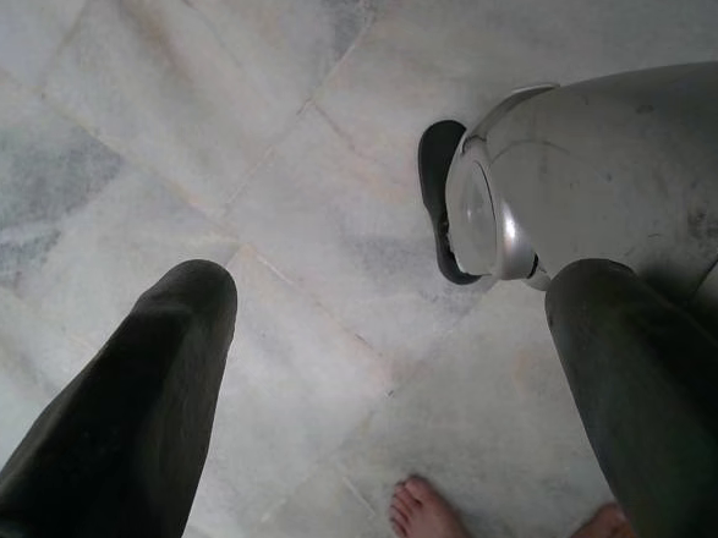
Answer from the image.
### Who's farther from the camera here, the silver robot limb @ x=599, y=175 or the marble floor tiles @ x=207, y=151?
marble floor tiles

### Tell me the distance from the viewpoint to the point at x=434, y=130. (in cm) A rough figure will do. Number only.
57

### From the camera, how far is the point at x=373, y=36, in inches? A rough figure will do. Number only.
22

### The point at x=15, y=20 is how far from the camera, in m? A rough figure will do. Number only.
0.59

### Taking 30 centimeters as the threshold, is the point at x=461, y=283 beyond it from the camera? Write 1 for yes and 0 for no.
1

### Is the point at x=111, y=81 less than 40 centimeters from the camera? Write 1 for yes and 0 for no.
0

